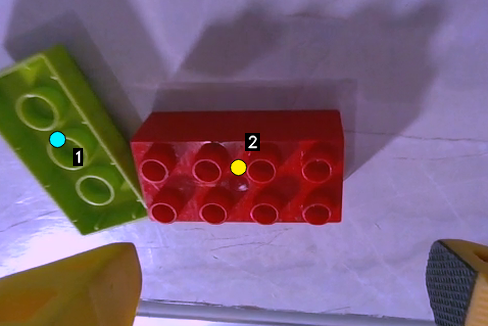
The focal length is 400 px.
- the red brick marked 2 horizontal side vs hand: left
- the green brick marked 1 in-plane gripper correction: left by 7.3 centimetres / up by 0.8 centimetres
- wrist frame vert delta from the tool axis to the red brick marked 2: up by 0.4 centimetres
